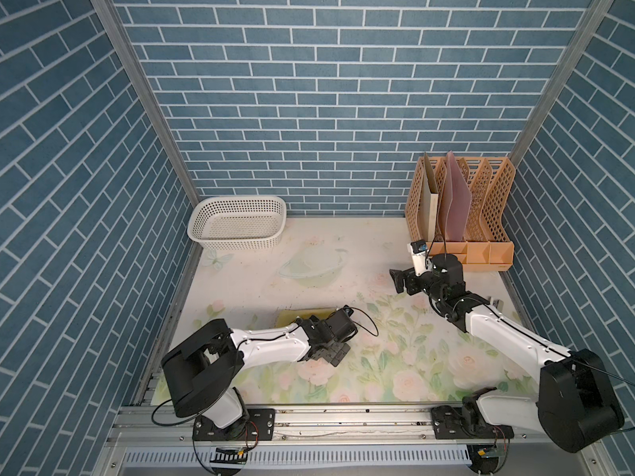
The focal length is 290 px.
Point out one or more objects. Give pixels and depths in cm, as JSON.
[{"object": "white plastic mesh basket", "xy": [220, 223], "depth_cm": 120.5}, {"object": "pink file folder", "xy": [455, 196], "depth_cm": 93.7}]
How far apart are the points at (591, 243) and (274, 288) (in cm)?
91.7
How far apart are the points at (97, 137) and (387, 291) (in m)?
0.920
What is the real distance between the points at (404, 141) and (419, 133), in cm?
5.3
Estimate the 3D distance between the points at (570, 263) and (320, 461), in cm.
84.6
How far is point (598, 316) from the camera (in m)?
0.729
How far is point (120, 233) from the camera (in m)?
0.774
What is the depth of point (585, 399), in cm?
44.7
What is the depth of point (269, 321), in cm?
94.2
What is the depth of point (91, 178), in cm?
68.0
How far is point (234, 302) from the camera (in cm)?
97.4
